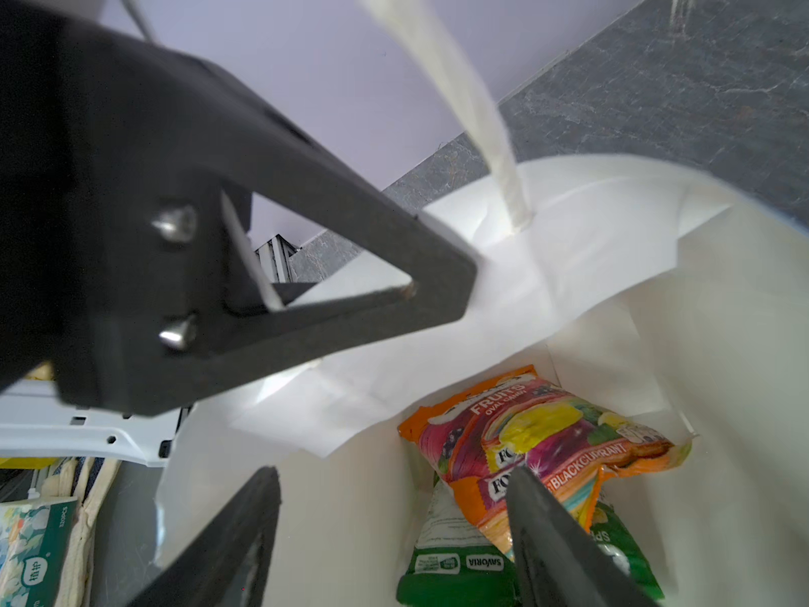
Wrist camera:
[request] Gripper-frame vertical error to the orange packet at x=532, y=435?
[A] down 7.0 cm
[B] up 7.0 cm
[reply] [A] down 7.0 cm
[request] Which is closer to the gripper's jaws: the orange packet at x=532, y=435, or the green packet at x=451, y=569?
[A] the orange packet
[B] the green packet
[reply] [A] the orange packet
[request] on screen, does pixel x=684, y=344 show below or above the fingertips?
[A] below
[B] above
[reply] [B] above
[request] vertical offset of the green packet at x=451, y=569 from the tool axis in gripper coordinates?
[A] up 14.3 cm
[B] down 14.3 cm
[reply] [B] down 14.3 cm
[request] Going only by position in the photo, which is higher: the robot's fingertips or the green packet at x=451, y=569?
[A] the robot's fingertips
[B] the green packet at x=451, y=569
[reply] [A] the robot's fingertips
